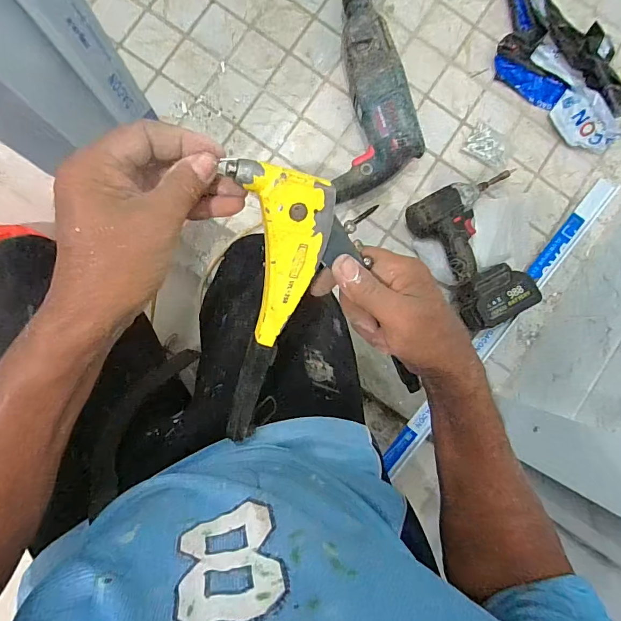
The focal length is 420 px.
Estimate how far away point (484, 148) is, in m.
0.76
